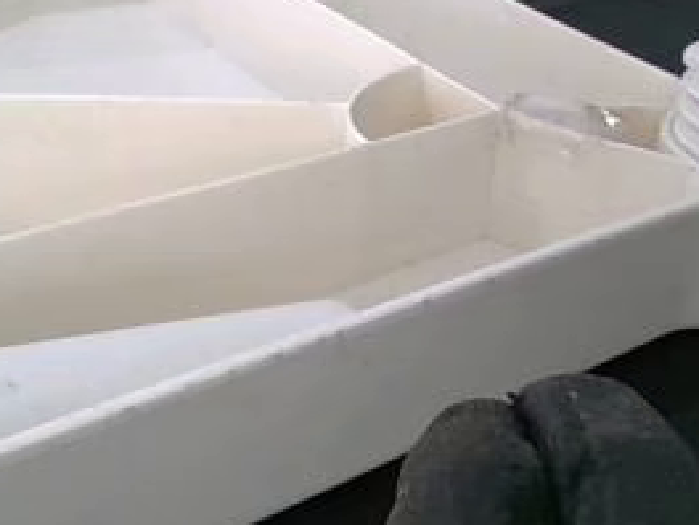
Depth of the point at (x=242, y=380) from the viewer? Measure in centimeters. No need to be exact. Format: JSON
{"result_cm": 17}
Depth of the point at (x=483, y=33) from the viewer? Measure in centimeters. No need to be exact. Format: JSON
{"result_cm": 32}
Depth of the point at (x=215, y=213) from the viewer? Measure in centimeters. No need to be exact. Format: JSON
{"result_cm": 23}
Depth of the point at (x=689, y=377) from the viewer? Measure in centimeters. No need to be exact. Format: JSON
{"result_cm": 24}
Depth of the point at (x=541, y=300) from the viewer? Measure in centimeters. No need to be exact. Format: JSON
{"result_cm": 20}
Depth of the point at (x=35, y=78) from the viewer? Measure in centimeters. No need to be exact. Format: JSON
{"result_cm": 34}
